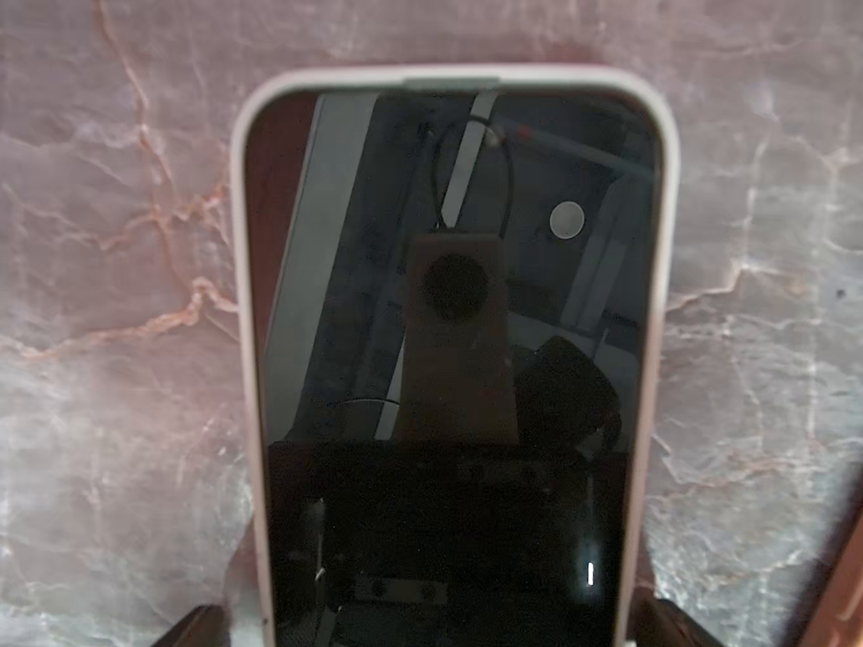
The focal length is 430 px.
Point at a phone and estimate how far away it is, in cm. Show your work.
Position in the image: (456, 203)
Edge pixels: (248, 414), (651, 413)
Size in pixels = √((651 - 248)² + (414 - 413)²) = 403 px
Physical size ≈ 7.6 cm
Distance from the camera = focal length × physical size / size in pixels = 430 × 7.6 / 403 = 8.1 cm
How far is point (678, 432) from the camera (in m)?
0.088
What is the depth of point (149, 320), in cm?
8.8
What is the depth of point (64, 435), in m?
0.094
